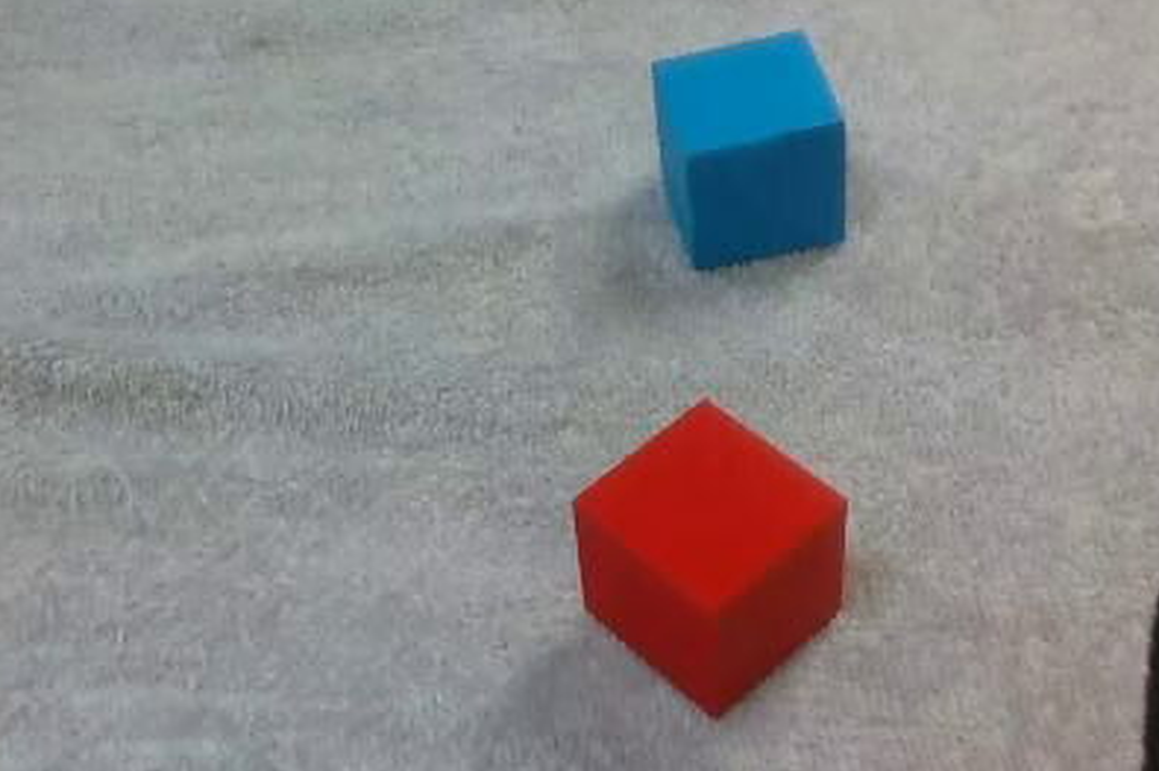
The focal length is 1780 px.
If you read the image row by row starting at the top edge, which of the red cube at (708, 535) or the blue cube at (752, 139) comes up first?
the blue cube
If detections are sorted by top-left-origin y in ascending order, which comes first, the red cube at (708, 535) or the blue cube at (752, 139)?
the blue cube
